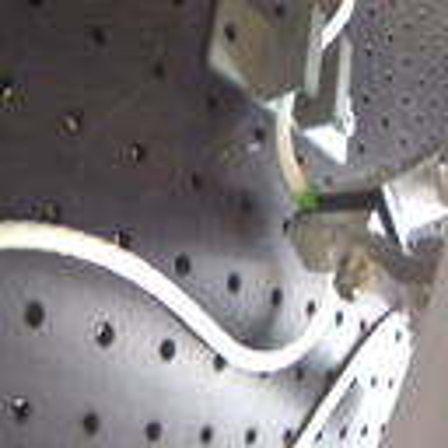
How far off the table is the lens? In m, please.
0.118 m.
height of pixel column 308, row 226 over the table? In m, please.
0.031 m.
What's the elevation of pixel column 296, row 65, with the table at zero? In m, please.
0.023 m.
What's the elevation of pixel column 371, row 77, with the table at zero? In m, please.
0.000 m.
